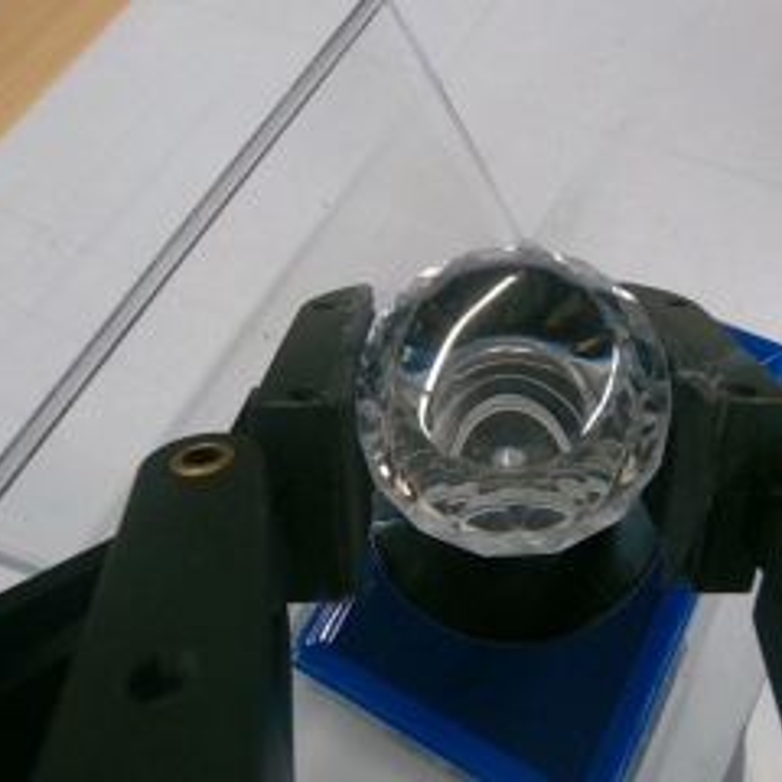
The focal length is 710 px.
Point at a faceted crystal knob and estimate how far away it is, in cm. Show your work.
Pixel: (516, 392)
Edges: (514, 249), (514, 552)
Size in pixels = 552 - 249 = 303 px
Actual size: about 4.2 cm
Distance from the camera = focal length * actual size / size in pixels = 710 * 4.2 / 303 = 9.8 cm
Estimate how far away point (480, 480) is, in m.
0.091
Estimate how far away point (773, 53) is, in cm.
25.3
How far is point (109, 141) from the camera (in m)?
0.274
